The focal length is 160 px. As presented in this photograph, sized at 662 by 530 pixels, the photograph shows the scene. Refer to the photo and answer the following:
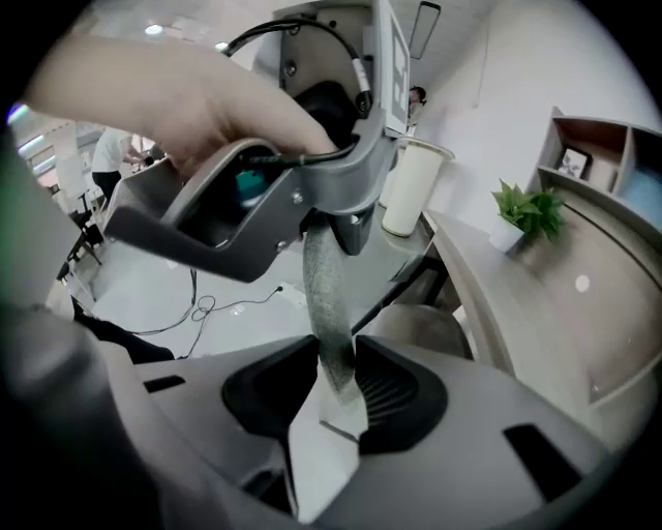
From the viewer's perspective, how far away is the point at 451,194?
3.529 feet

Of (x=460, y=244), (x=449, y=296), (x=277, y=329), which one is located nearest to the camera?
(x=460, y=244)

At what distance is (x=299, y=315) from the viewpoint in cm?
85.0

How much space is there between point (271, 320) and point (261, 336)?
0.354 feet

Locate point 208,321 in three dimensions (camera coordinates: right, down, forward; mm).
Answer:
(-734, 354, 719)

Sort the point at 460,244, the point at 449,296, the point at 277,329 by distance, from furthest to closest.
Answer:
the point at 277,329 → the point at 449,296 → the point at 460,244

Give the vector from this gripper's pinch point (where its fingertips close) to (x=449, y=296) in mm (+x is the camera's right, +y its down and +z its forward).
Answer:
(535, 115, 510)

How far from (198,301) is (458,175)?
2.130 metres

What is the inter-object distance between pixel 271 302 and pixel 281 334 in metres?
0.213

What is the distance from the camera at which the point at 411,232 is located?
4.110 feet

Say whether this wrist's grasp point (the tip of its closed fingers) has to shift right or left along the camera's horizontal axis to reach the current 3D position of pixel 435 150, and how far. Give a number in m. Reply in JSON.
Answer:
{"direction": "right", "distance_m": 0.675}

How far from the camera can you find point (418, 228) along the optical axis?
1488mm

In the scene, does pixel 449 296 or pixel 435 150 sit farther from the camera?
pixel 435 150

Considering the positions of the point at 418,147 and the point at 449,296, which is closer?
the point at 449,296

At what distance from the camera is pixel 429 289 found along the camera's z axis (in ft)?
1.578

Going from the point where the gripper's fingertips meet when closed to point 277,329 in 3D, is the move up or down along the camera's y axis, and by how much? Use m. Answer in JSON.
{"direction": "down", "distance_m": 0.324}

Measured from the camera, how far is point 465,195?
875mm

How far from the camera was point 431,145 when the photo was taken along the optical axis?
0.762 metres

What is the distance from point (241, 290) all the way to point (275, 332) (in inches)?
14.96

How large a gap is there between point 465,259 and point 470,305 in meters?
0.097

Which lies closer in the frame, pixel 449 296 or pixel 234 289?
pixel 449 296

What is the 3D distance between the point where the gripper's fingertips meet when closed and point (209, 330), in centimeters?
96.4

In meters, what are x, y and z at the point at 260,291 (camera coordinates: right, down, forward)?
(-0.481, 0.199, 0.927)

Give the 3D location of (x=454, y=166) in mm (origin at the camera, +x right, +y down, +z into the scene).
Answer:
(1062, -838, 1055)

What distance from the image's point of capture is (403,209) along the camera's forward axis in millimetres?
1129

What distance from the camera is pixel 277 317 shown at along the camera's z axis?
2.703 ft

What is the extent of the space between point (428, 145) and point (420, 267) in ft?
2.946
